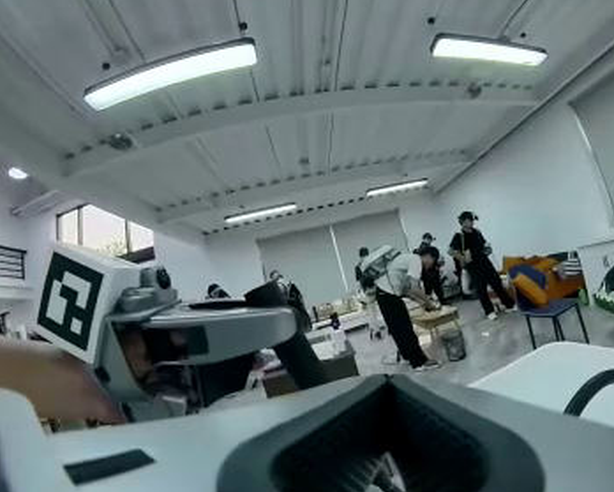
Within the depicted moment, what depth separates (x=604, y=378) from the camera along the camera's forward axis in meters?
0.191

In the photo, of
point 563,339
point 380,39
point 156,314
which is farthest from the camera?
point 380,39

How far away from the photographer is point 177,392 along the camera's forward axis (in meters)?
0.186

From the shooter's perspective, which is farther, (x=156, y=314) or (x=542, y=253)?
(x=542, y=253)

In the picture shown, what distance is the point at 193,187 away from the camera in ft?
12.558

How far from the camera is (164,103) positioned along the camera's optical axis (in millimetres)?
2124

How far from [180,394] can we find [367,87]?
2.742 m

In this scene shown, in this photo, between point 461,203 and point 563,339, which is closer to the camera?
point 563,339

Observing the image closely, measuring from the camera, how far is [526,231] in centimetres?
318.3

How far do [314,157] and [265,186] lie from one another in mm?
961

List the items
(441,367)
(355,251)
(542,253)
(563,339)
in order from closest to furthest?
(563,339) → (441,367) → (542,253) → (355,251)

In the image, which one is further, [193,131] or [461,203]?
[461,203]

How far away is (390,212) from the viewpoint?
468.3 centimetres

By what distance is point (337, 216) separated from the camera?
15.562 ft

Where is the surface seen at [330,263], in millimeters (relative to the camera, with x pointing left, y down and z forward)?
(-405, 310, 4699)

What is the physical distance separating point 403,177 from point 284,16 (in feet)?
10.801

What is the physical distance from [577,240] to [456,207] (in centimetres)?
273.2

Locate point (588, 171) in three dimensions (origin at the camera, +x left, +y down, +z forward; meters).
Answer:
(-3.216, -0.923, 1.942)

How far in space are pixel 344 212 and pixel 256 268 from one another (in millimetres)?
1862

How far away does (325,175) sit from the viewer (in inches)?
162.09

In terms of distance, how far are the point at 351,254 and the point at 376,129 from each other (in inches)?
88.69

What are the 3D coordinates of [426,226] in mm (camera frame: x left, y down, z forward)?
(-2129, -357, 4496)

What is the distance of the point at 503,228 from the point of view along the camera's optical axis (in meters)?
3.695
